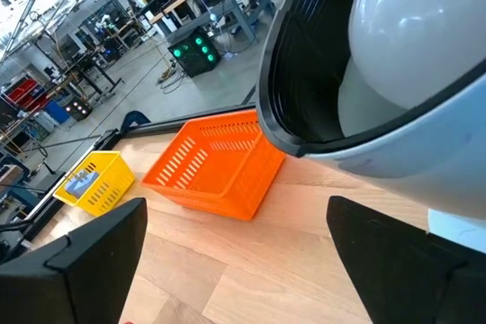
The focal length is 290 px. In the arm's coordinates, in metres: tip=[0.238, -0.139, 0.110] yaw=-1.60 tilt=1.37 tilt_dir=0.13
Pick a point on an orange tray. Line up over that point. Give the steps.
Orange tray: pixel (212, 171)
Spot straight below the gripper: below the picture
Error right in the picture ≈ -0.097 m
Error up in the picture ≈ 0.220 m
Picture right, in the arm's axes = (cos(yaw), sin(yaw)) = (cos(-1.60), sin(-1.60)) = (-0.029, -1.000)
Picture up, in the arm's axes = (-sin(yaw), cos(yaw)) = (1.000, -0.029)
Move = error right · picture right + error up · picture up = -0.097 · (-0.029, -1.000) + 0.220 · (1.000, -0.029) = (0.223, 0.091) m
New position = tip + move = (0.238, -0.139) + (0.223, 0.091) = (0.461, -0.048) m
Length of the move = √(0.223² + 0.091²) = 0.241 m
Lined up before moving (within 0.02 m)? 0.241 ≥ 0.02, so no
